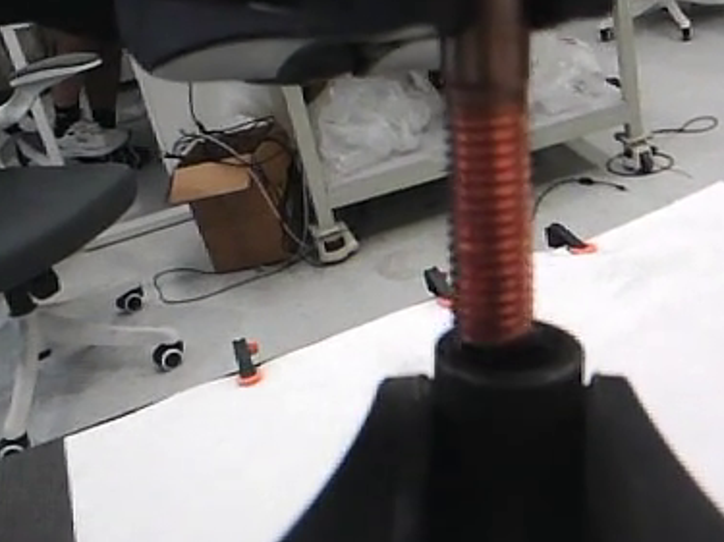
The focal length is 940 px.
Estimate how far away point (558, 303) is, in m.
0.74
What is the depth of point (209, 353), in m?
2.21
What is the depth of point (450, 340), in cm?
10.7
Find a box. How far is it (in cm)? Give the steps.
Pixel: (242, 228)
Opposite edges: (222, 134), (246, 269)
Span in pixels = sqrt((246 - 222)^2 + (269 - 134)^2) = 137 px
Real span ≈ 38.5 cm
Depth = focal length * real span / span in pixels = 940 * 38.5 / 137 = 264.2 cm
